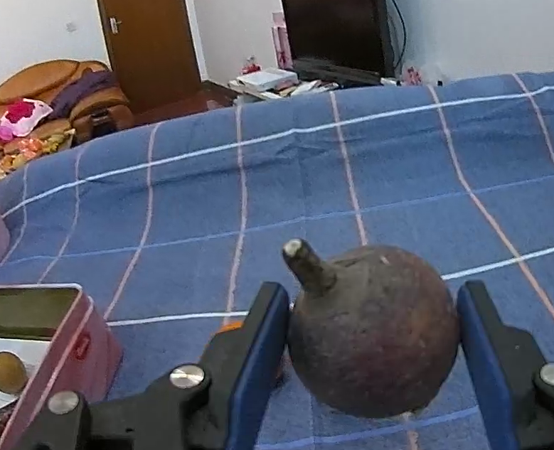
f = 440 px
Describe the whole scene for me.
A gripper is working over a blue cloth with white and reddish lines, with an open pink container at the left. Behind it is a room with a brown sofa, a wooden door and a dark screen on a cluttered stand.
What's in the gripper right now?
A round, dark purple-brown fruit with a stubby stem.
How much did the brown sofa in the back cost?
The photo can't tell me what the sofa cost.
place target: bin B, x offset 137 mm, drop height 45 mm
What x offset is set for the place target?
The x offset is set to 137 mm.
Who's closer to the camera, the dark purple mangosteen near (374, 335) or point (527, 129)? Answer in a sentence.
The dark purple mangosteen near (374, 335) is closest.
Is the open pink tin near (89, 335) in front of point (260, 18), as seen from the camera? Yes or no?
yes
